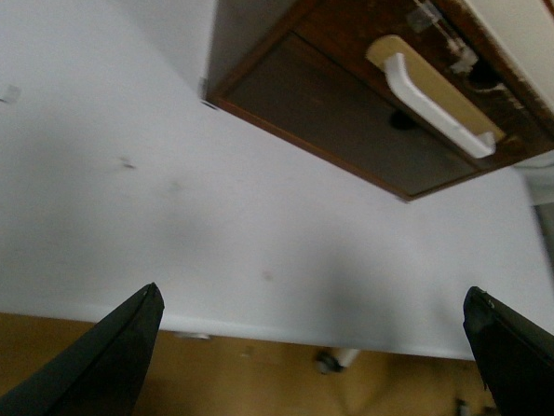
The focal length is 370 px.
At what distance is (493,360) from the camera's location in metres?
0.087

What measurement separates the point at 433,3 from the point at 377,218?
0.277 metres

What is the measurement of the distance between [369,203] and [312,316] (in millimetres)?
183

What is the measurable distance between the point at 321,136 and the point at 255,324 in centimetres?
21.0

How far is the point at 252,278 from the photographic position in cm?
33.8

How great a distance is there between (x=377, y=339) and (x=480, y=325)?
1.159ft

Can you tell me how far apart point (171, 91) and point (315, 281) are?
232mm

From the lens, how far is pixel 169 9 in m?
0.369

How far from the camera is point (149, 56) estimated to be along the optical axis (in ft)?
1.108

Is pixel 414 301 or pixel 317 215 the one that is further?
pixel 414 301

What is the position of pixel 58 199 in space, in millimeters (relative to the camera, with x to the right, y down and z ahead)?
(-152, -6, 254)

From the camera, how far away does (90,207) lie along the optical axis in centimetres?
26.6

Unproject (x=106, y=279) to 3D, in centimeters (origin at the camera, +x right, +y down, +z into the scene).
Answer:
(-12.0, 5.0, 25.8)

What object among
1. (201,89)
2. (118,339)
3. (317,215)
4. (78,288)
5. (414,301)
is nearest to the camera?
(118,339)

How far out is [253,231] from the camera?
1.164ft

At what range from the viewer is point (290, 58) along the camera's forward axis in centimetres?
30.0

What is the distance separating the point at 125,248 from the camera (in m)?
0.273

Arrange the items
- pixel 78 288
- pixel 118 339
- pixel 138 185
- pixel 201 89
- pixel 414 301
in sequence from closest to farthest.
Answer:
pixel 118 339 → pixel 78 288 → pixel 138 185 → pixel 201 89 → pixel 414 301

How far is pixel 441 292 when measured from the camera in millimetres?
536

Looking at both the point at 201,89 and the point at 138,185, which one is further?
the point at 201,89

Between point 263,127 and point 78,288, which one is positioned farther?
point 263,127

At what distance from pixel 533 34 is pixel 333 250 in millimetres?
260

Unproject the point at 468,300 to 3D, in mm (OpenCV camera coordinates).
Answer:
(51, 25, 98)
